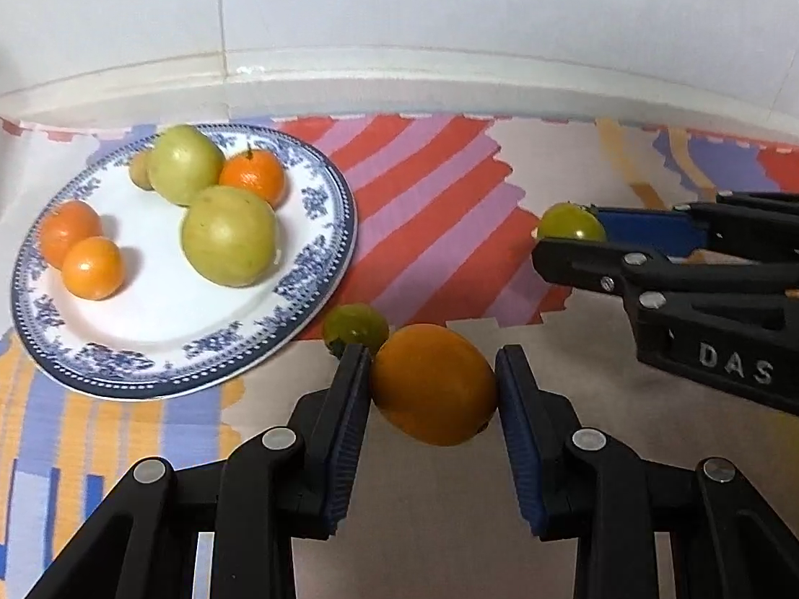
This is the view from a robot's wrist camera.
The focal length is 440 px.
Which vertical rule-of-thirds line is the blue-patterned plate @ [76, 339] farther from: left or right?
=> right
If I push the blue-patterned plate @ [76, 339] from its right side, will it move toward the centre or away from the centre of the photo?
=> away from the centre
